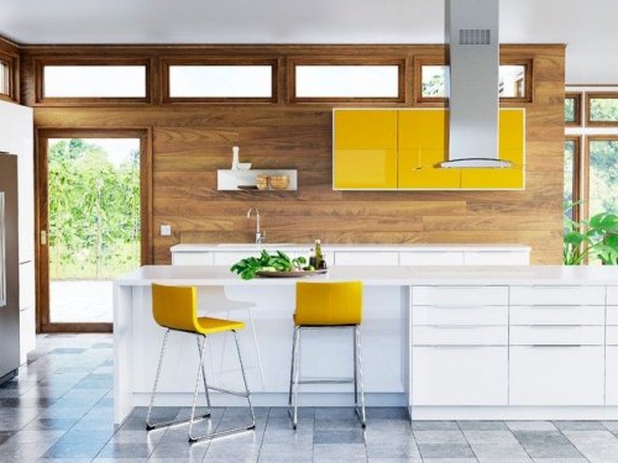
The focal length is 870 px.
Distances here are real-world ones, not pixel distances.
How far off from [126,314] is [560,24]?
4.39 m

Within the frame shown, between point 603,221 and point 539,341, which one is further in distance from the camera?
point 603,221

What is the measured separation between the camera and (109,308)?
8.50m

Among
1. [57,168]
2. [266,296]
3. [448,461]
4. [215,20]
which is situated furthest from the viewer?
[57,168]

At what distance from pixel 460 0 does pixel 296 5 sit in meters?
1.61

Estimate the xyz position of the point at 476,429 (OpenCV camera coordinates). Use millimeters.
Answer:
(970, 1145, 5024)

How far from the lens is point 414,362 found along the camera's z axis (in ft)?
16.8

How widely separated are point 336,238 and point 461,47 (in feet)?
10.4

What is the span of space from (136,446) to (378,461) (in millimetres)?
1332

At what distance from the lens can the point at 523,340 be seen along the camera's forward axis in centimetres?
512

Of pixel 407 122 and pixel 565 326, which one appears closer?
pixel 565 326

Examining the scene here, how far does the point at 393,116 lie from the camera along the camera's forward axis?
26.0ft

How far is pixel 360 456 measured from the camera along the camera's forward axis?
14.9 ft

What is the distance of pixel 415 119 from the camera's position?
793cm

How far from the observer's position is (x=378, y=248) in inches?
308

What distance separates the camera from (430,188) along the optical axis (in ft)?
26.3

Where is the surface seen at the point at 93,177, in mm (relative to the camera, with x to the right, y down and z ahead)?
(-2080, -525, 8470)

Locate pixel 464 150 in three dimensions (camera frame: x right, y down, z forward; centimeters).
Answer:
(101, -53, 566)

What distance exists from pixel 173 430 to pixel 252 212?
3.56 meters

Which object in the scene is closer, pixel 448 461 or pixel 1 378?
pixel 448 461

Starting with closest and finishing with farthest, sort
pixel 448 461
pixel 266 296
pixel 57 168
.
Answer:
pixel 448 461 → pixel 266 296 → pixel 57 168

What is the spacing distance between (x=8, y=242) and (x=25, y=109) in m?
1.22

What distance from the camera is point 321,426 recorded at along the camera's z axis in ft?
16.7
